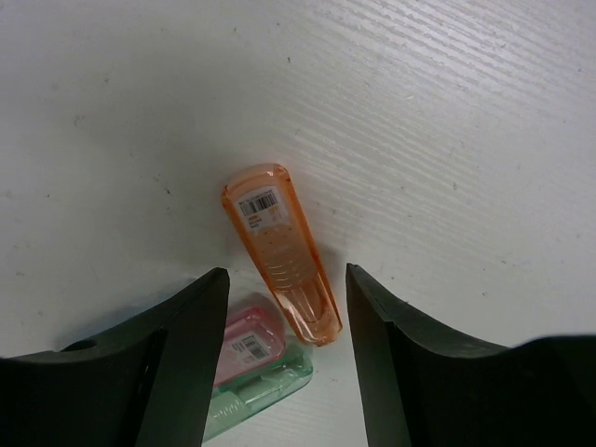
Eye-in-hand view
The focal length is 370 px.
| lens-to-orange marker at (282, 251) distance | 143 mm |
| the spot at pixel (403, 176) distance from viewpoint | 145 mm |
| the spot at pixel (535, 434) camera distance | 35 mm |
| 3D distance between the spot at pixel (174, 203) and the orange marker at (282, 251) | 47 mm |
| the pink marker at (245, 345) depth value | 160 mm |
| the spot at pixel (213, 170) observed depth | 141 mm |
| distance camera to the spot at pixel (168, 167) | 139 mm |
